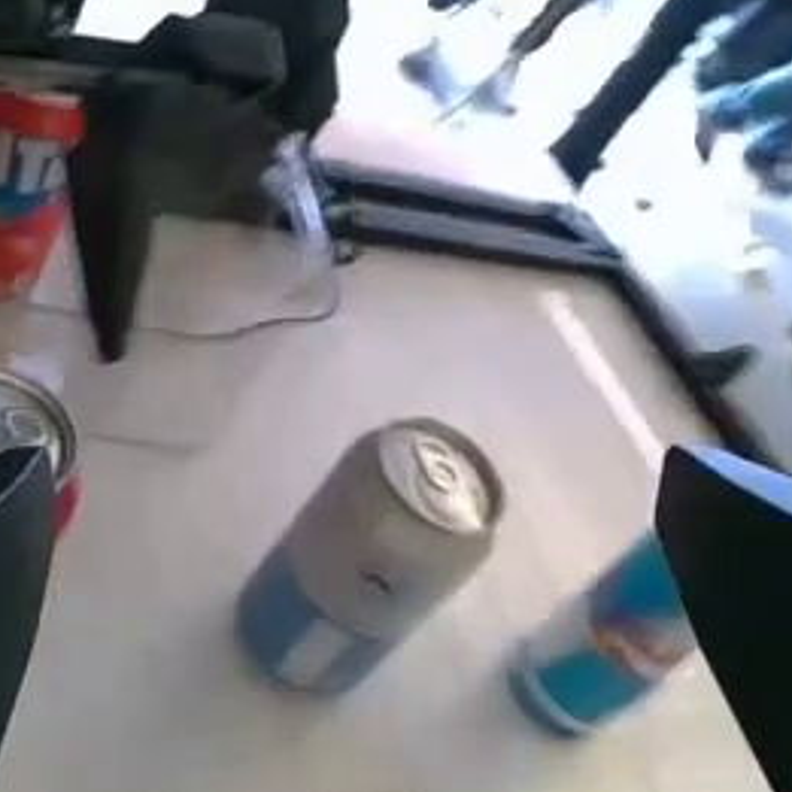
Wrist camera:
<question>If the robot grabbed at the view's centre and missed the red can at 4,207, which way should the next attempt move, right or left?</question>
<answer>left</answer>
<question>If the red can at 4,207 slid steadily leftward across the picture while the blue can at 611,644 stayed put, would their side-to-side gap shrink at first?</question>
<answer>no</answer>
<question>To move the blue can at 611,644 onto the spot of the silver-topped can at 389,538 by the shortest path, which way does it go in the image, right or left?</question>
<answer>left</answer>
